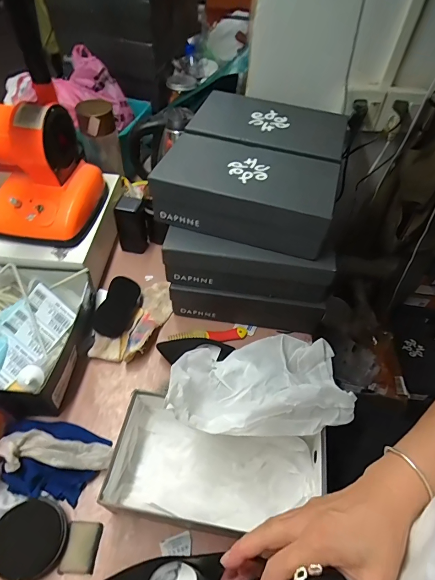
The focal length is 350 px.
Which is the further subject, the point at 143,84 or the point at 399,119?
the point at 143,84

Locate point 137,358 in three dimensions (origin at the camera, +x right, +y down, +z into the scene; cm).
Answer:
(-15.1, 12.8, 66.7)

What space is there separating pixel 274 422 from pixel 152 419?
0.699 ft

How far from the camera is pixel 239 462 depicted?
0.56 metres

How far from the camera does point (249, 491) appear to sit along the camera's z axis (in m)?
0.52

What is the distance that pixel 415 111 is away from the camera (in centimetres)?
79.7

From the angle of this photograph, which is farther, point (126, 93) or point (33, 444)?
point (126, 93)

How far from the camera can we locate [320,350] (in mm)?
604

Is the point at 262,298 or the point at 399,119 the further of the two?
the point at 399,119

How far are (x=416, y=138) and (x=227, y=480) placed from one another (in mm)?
835

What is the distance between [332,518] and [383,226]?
842 millimetres

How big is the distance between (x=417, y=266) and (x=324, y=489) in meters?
0.83

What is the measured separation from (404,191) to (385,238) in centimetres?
16.8

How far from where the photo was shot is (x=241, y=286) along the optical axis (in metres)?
0.65

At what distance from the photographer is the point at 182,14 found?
1.10 metres

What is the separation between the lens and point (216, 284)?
25.87 inches

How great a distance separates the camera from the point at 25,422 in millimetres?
563

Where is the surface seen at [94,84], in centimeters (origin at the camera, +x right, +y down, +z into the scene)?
(-31.4, -52.2, 90.2)

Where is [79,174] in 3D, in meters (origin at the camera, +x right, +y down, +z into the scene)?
(-0.281, -0.236, 0.722)

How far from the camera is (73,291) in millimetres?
724

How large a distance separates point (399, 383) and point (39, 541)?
0.91 meters

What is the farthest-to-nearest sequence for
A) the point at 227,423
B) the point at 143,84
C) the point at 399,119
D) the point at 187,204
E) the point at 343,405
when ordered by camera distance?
the point at 143,84 > the point at 399,119 > the point at 187,204 > the point at 343,405 > the point at 227,423

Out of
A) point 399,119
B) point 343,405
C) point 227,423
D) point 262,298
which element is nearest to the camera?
point 227,423
